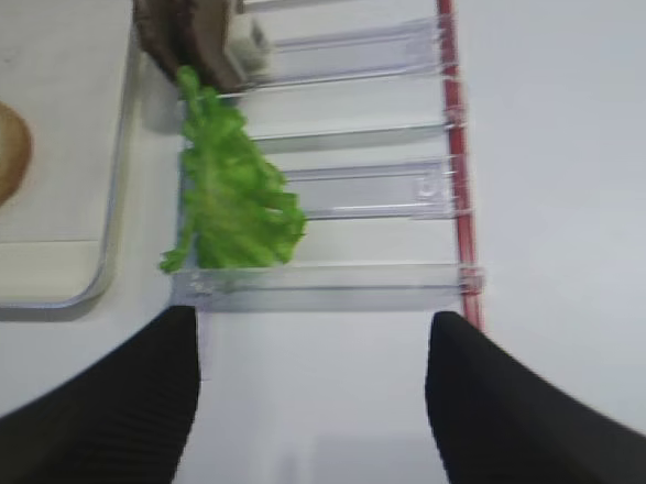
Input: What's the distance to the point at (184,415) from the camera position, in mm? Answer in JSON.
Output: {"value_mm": 111}
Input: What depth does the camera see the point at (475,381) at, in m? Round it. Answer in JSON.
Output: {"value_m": 0.09}
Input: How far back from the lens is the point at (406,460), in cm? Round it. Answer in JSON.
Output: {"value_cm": 29}
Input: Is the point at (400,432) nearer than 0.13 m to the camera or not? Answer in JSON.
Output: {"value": false}
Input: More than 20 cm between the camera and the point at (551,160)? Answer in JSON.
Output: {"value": true}
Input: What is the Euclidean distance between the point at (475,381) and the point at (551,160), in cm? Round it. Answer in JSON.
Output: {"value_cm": 26}
